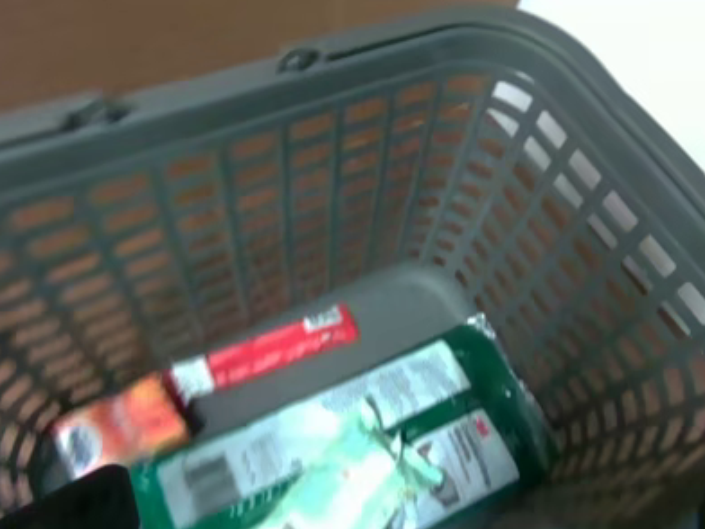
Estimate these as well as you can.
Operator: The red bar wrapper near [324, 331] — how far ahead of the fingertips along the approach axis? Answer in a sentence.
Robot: The approach-axis offset between the TCP and the red bar wrapper near [324, 331] is 360 mm.
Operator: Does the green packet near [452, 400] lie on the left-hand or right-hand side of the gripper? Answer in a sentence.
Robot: Relative to my fingers, the green packet near [452, 400] is on my right.
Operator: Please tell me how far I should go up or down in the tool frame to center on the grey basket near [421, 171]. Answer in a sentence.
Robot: In the gripper's own frame, the vertical correction needed to align with the grey basket near [421, 171] is 39 mm down.
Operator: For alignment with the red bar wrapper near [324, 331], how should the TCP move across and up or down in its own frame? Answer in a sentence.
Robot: Aligning the claw with the red bar wrapper near [324, 331] in the gripper's own frame takes 84 mm to the left and 178 mm down.
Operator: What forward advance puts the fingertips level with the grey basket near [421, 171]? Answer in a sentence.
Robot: The grey basket near [421, 171] lies ahead of the gripper tips, along the gripper axis, by 357 mm.
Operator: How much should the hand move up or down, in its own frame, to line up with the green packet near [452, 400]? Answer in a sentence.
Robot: The up/down offset of the green packet near [452, 400] from the tool axis, in the gripper frame, is 219 mm down.
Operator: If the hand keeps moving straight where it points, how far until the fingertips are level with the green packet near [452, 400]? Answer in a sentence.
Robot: Ignoring sideways offset, the green packet near [452, 400] is ahead of the fingertips along the gripper's axis by 320 mm.
